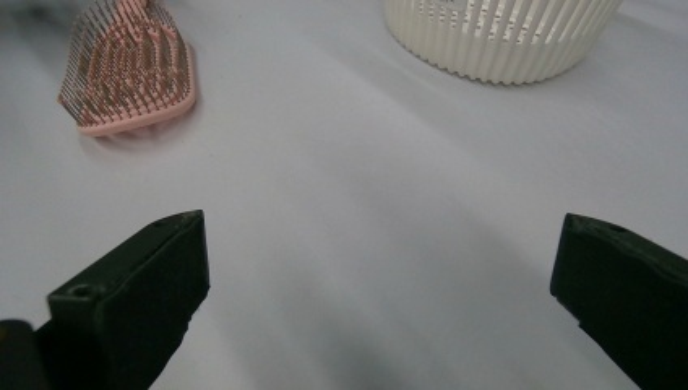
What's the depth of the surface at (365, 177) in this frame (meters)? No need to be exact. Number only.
0.19
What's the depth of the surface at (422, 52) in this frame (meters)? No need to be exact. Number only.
0.24
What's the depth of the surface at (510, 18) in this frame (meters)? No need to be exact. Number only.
0.19
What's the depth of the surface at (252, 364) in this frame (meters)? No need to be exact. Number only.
0.14
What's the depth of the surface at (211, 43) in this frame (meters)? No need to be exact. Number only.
0.27
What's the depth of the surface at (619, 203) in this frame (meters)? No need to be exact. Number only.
0.17
